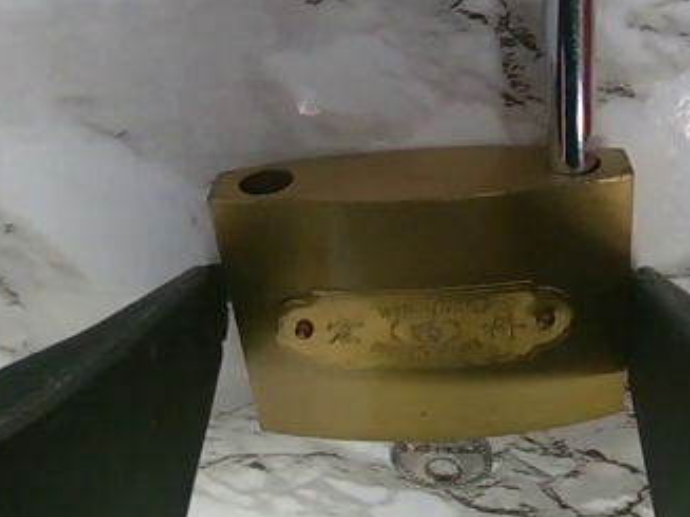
distance from the surface at (378,252) to the surface at (115,484) = 2 in
the surface at (226,385) camera depth = 7 in
depth reading for the surface at (247,408) = 7 in
estimated depth of the surface at (115,484) = 4 in
Distance (the surface at (646,32), the surface at (247,408)) = 4 in
